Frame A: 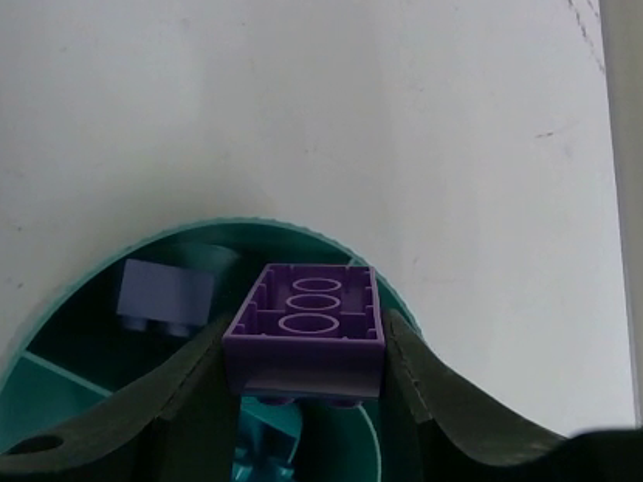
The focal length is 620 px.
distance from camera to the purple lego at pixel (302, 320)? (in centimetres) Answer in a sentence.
The distance between the lens and the purple lego at pixel (302, 320) is 14.1 cm.

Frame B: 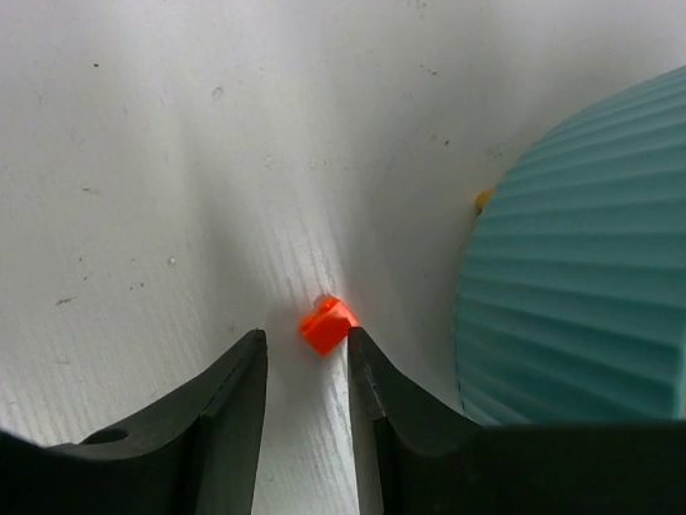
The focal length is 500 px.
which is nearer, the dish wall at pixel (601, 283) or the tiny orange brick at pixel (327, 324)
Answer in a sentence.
Between the dish wall at pixel (601, 283) and the tiny orange brick at pixel (327, 324), the one that comes first in depth is the dish wall.

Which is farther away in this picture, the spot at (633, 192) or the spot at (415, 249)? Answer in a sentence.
Of the spot at (633, 192) and the spot at (415, 249), the camera is farther from the spot at (415, 249).

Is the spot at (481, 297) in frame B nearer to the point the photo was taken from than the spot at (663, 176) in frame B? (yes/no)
No

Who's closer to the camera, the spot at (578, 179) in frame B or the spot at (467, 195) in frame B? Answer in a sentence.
Comparing the spot at (578, 179) in frame B and the spot at (467, 195) in frame B, the smaller distance from the camera belongs to the spot at (578, 179) in frame B.

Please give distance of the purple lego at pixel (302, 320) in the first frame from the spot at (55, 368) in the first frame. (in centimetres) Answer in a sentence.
As the crow flies, the purple lego at pixel (302, 320) in the first frame to the spot at (55, 368) in the first frame is 7.1 cm.

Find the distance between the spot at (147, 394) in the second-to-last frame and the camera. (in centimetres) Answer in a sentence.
The spot at (147, 394) in the second-to-last frame appears at a camera distance of 9.3 cm.

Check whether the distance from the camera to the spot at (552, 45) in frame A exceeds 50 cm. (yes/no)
No

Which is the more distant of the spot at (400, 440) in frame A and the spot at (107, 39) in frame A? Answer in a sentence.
Comparing the spot at (400, 440) in frame A with the spot at (107, 39) in frame A, the object at greater depth is the spot at (107, 39) in frame A.

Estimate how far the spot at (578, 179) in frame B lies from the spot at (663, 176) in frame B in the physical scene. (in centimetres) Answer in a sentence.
The vector from the spot at (663, 176) in frame B to the spot at (578, 179) in frame B has a length of 2.3 cm.

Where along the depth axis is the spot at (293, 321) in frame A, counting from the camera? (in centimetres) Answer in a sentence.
The camera depth at the spot at (293, 321) in frame A is 14.0 cm.

